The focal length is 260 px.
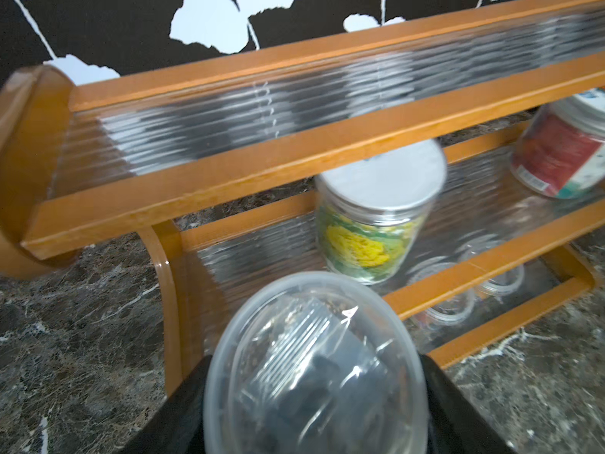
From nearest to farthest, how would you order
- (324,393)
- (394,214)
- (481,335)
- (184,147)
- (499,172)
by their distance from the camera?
(324,393)
(184,147)
(394,214)
(499,172)
(481,335)

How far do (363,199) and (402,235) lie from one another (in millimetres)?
37

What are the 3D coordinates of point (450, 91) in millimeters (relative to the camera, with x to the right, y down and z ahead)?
(75, -64, 124)

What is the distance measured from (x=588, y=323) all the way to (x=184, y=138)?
509 mm

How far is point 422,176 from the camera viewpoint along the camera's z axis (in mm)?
148

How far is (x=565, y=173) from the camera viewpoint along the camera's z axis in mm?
231

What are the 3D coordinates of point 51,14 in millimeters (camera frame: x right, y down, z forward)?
(-254, -202, 275)

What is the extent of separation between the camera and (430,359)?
7.9 centimetres

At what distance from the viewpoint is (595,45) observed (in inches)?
5.68

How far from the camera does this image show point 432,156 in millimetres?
156

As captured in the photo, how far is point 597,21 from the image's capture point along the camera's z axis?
167 mm

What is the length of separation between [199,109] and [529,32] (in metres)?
0.218

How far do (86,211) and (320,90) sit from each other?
0.373 feet

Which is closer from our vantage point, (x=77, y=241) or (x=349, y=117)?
(x=77, y=241)

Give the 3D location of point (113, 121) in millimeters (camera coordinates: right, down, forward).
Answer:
(-92, -49, 133)

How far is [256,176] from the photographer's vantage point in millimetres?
100

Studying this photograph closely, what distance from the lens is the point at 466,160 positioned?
0.960 feet

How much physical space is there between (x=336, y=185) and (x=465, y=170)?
0.222 m

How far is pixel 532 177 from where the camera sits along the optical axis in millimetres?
255

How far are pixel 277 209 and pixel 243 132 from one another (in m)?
0.147

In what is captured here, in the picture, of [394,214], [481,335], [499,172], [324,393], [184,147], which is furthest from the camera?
[481,335]

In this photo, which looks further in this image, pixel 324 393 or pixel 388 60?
pixel 388 60

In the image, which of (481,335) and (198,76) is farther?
(481,335)
